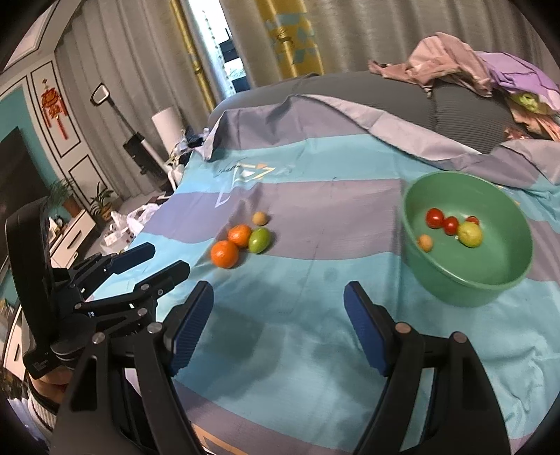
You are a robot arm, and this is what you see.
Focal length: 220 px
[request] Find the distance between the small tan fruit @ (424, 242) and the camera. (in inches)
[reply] 9.5 in.
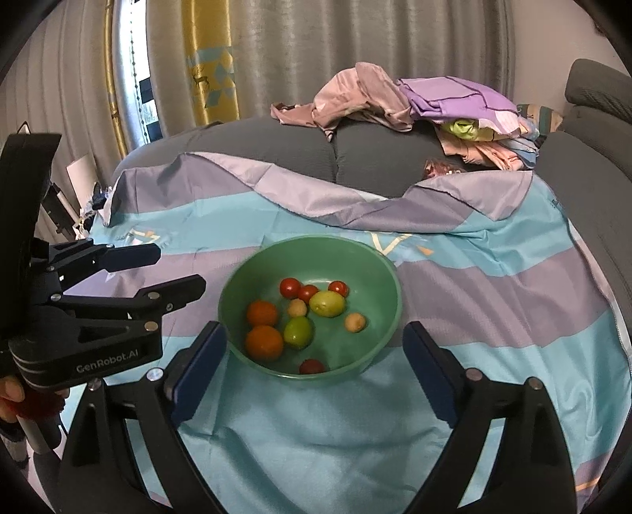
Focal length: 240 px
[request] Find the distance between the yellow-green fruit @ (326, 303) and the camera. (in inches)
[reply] 12.1 in.
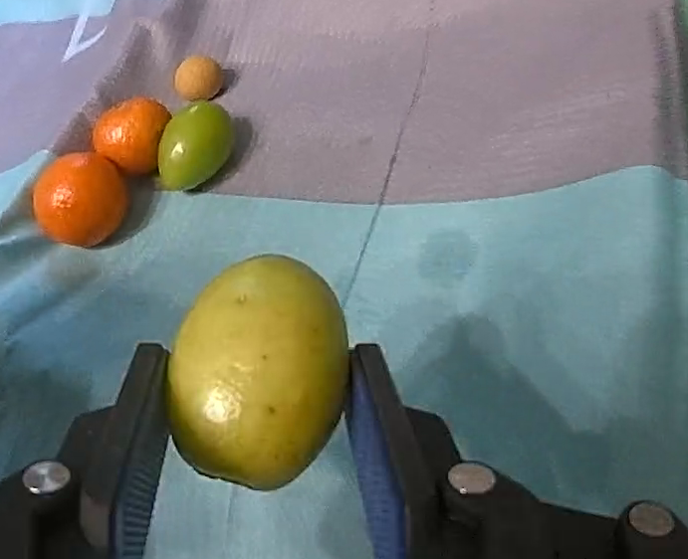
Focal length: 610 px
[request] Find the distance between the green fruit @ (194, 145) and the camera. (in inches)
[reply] 10.4 in.
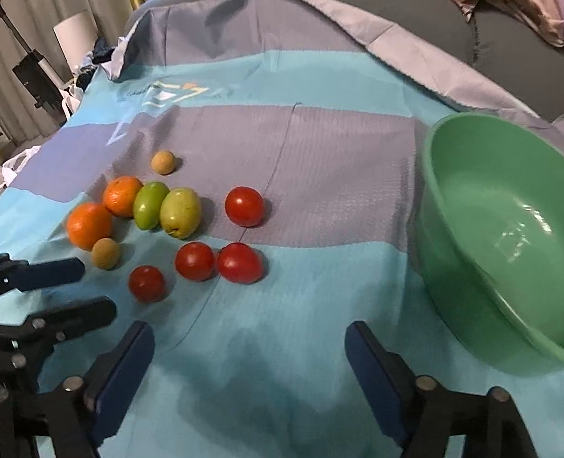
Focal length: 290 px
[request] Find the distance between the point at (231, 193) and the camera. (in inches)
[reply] 8.4 in.
